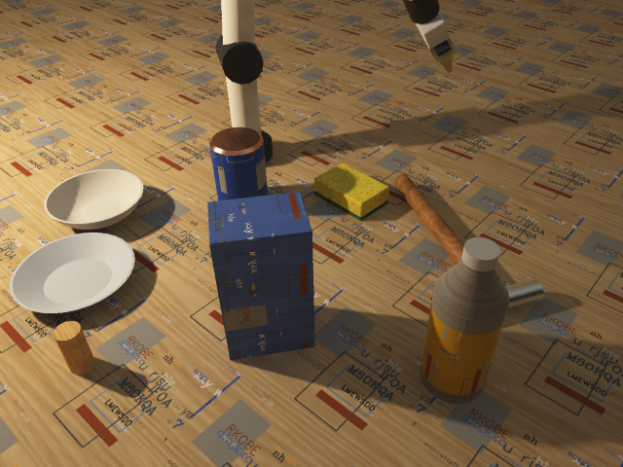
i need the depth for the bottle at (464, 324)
The camera sees the bottle at (464, 324) at a depth of 18.9 inches.
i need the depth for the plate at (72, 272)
The camera sees the plate at (72, 272) at a depth of 28.0 inches.
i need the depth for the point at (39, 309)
The camera sees the point at (39, 309) at a depth of 25.1 inches.
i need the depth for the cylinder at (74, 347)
The camera sees the cylinder at (74, 347) at a depth of 22.3 inches.
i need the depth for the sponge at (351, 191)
The camera sees the sponge at (351, 191) at a depth of 31.3 inches.
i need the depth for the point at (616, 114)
The camera sees the point at (616, 114) at a depth of 40.6 inches.
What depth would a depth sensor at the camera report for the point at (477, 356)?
In this image, the depth of the point at (477, 356) is roughly 19.9 inches.
